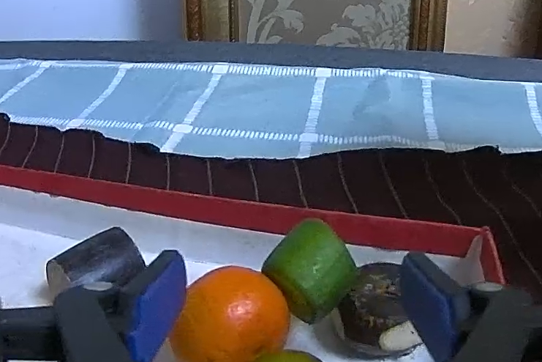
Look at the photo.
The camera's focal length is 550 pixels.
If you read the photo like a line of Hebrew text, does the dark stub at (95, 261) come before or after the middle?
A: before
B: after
B
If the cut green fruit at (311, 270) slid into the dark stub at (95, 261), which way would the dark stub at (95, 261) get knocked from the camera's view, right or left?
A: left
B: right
A
